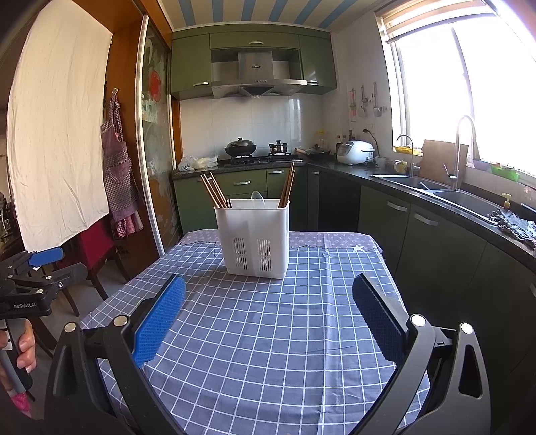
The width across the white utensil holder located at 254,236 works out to 14.1 cm.
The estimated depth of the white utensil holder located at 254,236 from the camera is 39.7 cm.
